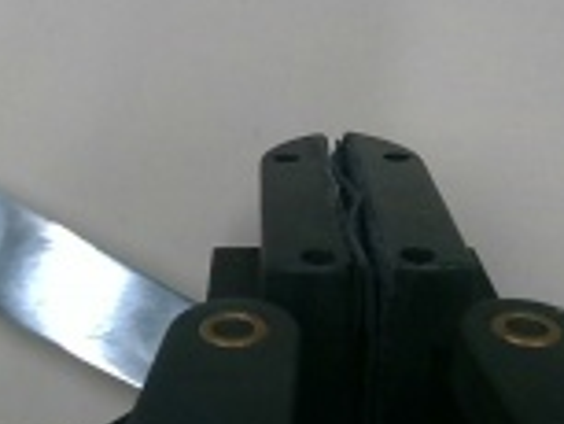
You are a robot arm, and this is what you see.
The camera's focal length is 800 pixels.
<question>What distance separates pixel [94, 9] from the camera, in mm? Return JSON.</question>
<answer>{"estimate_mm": 129}</answer>
<question>What depth would a depth sensor at the camera report for pixel [414, 219], in mm? Return JSON.</question>
<answer>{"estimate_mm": 86}</answer>
<question>What is the distance between the camera and pixel [296, 341], in mm? Return JSON.</question>
<answer>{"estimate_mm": 74}</answer>
<question>Which would the camera see as farther away: pixel [300, 186] or pixel [311, 31]? Return JSON.</question>
<answer>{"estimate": "pixel [311, 31]"}</answer>
<question>what is distance of pixel [359, 60] to the camera
Give it in mm. Return JSON.</question>
<answer>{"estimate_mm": 121}</answer>
